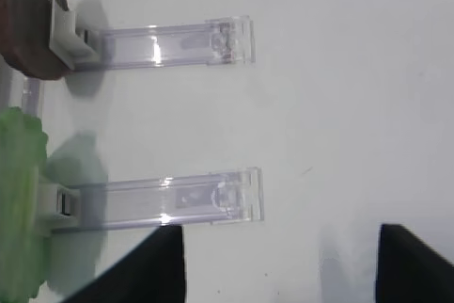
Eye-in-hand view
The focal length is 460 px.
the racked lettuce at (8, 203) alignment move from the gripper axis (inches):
left: 6.1 and down: 2.1
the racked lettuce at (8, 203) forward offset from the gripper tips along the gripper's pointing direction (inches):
5.2
